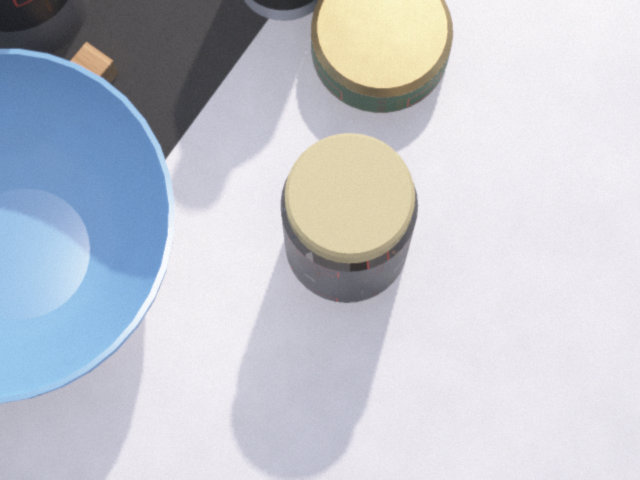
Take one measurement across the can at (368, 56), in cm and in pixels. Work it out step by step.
Actual size ≈ 8.0 cm
Edge pixels: (312, 56), (448, 56)
Size in pixels = 448 - 312 = 136 px
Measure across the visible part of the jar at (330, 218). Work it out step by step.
Actual size ≈ 7.1 cm
Edge pixels: (281, 218), (416, 218)
Size in pixels = 416 - 281 = 135 px
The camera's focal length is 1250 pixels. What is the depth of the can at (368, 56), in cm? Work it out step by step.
Depth = focal length · actual size / size in pixels = 1250 · 8.0 / 136 = 73.5 cm
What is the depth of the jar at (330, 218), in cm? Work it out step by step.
Depth = focal length · actual size / size in pixels = 1250 · 7.1 / 135 = 65.7 cm
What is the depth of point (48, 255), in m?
0.736
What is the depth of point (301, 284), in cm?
73.6
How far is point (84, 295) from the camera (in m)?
0.728
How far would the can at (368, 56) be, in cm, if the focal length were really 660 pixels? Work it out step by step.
Depth = focal length · actual size / size in pixels = 660 · 8.0 / 136 = 38.8 cm
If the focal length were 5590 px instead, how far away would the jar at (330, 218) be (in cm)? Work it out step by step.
Depth = focal length · actual size / size in pixels = 5590 · 7.1 / 135 = 294.0 cm
